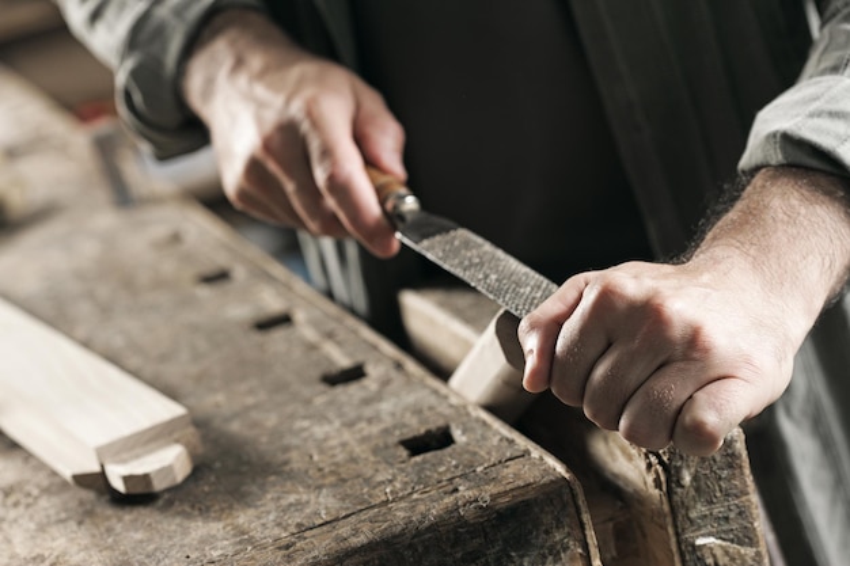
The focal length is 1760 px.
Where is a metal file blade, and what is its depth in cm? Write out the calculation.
Pixel: (462, 250)
Edge pixels: (370, 175), (539, 303)
Span in pixels = √((539 − 370)² + (303 − 175)²) = 212 px
Physical span ≈ 10.0 cm
Depth = focal length × physical span ÷ span in pixels = 1760 × 10.0 ÷ 212 = 83.0 cm
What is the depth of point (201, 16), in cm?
101.5
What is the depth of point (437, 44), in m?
0.983
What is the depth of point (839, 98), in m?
0.786
